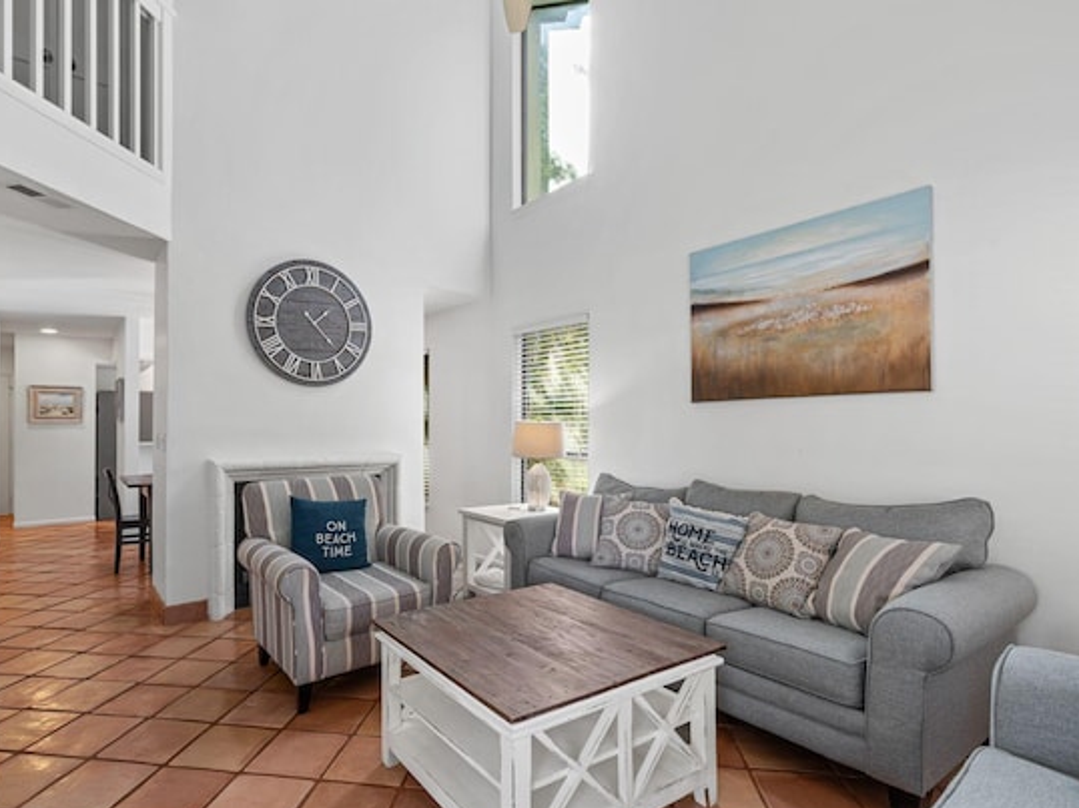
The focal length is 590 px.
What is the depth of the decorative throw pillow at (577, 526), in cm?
313.1
